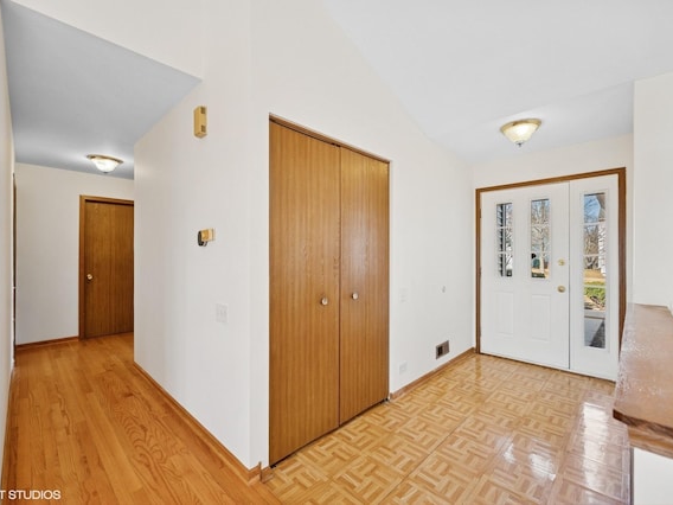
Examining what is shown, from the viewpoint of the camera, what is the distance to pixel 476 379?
319 cm

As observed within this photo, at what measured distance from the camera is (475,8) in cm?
199

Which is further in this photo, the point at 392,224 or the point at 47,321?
the point at 47,321

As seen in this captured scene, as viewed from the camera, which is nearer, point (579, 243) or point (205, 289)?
point (205, 289)

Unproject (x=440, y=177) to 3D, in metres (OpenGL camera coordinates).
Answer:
(1.11, 0.81, -3.43)

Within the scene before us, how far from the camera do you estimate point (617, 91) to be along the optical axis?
2325 millimetres

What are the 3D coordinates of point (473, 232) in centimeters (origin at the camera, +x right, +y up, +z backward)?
(173, 24, -403)

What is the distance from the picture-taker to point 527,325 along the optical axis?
3.61 m

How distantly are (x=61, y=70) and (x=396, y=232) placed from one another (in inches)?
102

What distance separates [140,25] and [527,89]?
8.78 feet

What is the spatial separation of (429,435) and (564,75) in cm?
272

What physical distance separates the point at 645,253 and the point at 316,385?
2.39 m

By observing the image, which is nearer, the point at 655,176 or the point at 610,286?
the point at 655,176

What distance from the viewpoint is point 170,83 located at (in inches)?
89.0

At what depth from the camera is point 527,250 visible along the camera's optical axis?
3.60 meters

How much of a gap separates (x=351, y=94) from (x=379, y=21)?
1.59 ft

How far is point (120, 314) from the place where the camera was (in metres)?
4.88

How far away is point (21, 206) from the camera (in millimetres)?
4112

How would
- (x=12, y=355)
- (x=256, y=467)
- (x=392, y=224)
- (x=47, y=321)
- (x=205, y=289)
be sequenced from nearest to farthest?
1. (x=256, y=467)
2. (x=205, y=289)
3. (x=392, y=224)
4. (x=12, y=355)
5. (x=47, y=321)

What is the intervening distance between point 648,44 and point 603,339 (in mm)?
2578

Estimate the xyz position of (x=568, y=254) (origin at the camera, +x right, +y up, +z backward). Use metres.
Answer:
(2.44, -0.02, -3.34)

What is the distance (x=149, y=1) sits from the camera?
77.3 inches

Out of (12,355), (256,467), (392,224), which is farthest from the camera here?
(12,355)
